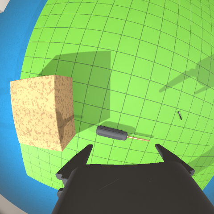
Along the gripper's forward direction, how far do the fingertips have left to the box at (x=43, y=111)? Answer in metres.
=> 0.027
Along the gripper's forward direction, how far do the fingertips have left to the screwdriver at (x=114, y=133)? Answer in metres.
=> 0.087
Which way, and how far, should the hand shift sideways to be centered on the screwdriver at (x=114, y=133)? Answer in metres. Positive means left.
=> 0.014
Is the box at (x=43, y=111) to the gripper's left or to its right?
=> left
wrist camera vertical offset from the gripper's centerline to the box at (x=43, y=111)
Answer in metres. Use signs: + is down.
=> -0.038
